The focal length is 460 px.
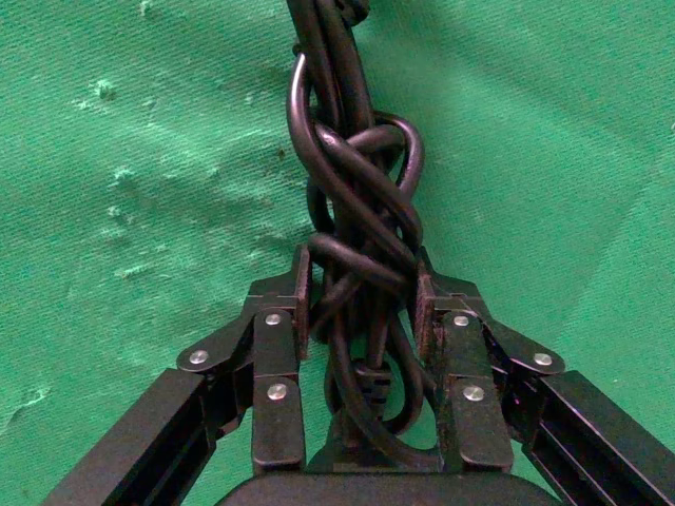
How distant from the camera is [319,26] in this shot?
0.12 m

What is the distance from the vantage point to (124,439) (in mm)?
86

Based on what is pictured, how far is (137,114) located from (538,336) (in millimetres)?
173

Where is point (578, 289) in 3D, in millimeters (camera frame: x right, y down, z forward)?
(96, 15, 183)

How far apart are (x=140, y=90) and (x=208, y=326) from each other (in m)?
0.09

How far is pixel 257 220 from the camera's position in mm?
166

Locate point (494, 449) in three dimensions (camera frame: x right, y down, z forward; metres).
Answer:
(0.029, 0.036, 0.083)

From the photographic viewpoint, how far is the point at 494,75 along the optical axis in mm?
161

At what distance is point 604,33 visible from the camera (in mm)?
161

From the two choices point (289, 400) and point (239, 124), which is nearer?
point (289, 400)

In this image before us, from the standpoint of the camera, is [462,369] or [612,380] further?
[612,380]

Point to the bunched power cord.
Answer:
(355, 201)

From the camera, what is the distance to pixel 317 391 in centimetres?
18.0

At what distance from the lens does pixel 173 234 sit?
0.17m

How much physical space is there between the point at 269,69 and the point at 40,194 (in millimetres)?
90

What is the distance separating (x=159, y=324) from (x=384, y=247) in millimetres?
92

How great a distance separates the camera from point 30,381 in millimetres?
173

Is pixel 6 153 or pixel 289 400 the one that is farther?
pixel 6 153
